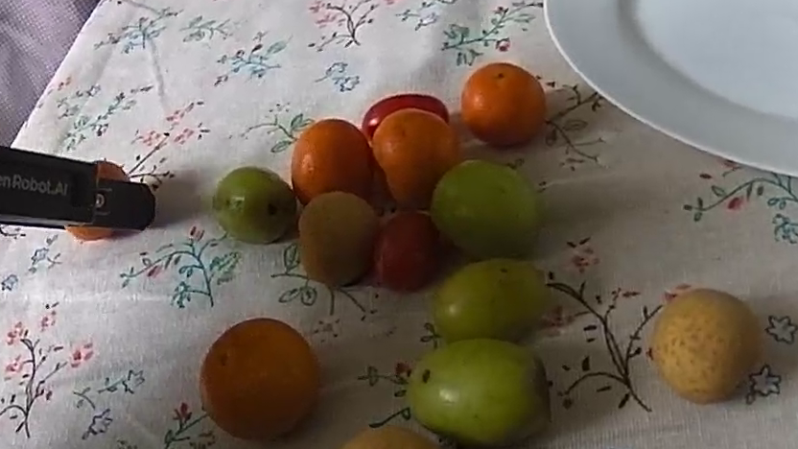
**Question:** After turning the image a quarter turn clockwise, would the green fruit at column 478, row 390 sit above or below the yellow fruit at column 705, row 344?
**Answer:** Above

**Question:** If the green fruit at column 478, row 390 slides right in the image, does the sideways gap between it and the yellow fruit at column 705, row 344 get smaller?
**Answer:** Yes

**Question:** Which vertical line of a 3x3 composition grid lies farther from the white plate at column 785, row 34: right or left?
**Answer:** Left

**Question:** On a centred gripper, which side is a bumper pad against the white plate at column 785, row 34 least needed, right or left?
**Answer:** Left

